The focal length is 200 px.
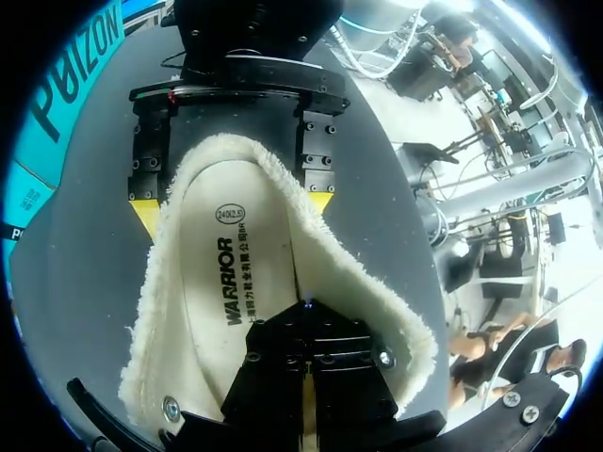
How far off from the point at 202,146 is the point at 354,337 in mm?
120

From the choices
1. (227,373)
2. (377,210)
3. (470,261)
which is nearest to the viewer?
(227,373)

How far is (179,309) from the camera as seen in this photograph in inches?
3.24

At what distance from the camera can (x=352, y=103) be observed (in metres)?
0.20

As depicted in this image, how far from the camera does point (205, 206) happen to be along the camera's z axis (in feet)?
0.33

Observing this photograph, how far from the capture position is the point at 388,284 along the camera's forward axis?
16.7cm

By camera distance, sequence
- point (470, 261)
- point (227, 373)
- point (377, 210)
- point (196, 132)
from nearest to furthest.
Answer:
1. point (227, 373)
2. point (196, 132)
3. point (377, 210)
4. point (470, 261)

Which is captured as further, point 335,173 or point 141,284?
point 335,173

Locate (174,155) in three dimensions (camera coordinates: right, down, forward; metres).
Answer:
(-0.106, -0.061, 0.125)

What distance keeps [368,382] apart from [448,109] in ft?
11.51

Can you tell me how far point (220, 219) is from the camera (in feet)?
0.34

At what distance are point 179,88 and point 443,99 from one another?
3673 millimetres

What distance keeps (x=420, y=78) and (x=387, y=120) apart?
0.64 meters

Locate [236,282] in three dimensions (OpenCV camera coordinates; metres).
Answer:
(-0.040, 0.028, 0.104)

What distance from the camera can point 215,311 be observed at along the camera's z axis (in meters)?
0.10

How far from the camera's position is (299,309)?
0.326 ft

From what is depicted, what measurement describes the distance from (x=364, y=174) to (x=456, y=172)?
1.87m

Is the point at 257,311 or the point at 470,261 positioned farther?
the point at 470,261

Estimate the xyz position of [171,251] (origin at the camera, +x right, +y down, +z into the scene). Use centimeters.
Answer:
(-6.6, 0.9, 8.0)

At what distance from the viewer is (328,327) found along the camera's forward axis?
83 millimetres

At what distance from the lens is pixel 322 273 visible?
9.6cm

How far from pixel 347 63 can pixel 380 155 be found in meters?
1.71

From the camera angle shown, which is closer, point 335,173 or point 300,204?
point 300,204
